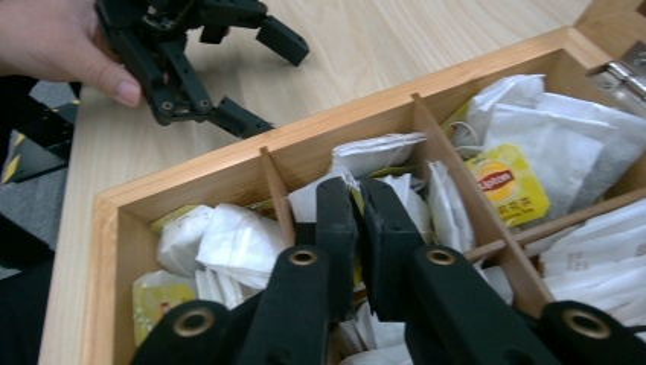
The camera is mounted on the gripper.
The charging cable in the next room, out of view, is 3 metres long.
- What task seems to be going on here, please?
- The gripper seems to be reaching into a box to pick something up.
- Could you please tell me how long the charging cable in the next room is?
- 3 metres
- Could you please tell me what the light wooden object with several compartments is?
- A divided wooden box
- What margin of depth does point (35, 221) have over point (99, 184) (centimetres)? A rough figure will do. Answer in JSON.
- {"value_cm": 86}
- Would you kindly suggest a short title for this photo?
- Robot Gripper Over a Tea Box
- Pick the nearer of point (41, 283) and point (427, 120). Answer in JSON.
- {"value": "point (427, 120)"}
- I want to know how far point (590, 125) is from the tea bag at (372, 157). In centimetres, please. A rough figure will do. Answer in JSON.
- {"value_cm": 8}
- the depth at the tea bag at (372, 157) (centimetres)? A rough figure will do. Answer in JSON.
- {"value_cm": 14}
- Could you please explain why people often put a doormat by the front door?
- People use a doormat to wipe dirt and water off their shoes before going inside.
